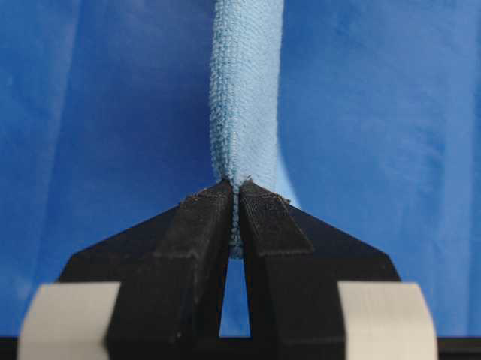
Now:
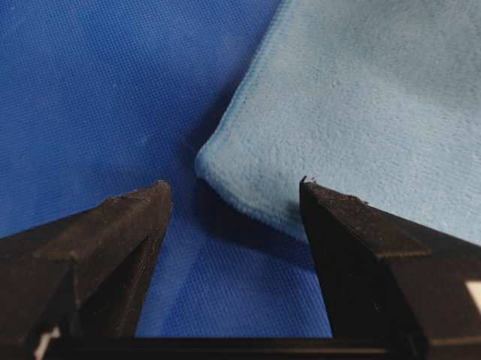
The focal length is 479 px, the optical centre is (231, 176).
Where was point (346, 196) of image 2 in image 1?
on the gripper
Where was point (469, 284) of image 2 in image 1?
moved
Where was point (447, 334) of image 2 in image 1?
on the gripper
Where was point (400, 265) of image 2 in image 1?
on the gripper
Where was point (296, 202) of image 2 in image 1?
moved
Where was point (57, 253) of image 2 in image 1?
on the gripper
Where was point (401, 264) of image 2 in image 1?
on the gripper
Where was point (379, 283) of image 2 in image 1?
on the gripper
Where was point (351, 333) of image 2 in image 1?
on the gripper
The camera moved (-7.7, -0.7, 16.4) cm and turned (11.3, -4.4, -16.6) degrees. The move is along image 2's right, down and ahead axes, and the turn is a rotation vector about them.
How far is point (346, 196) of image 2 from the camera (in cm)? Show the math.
Same point in image 1: it moves with the camera, so can't triangulate
Estimated depth ≈ 14.0 cm
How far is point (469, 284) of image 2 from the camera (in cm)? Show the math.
Same point in image 1: it moved, so can't triangulate
Estimated depth ≈ 8.8 cm
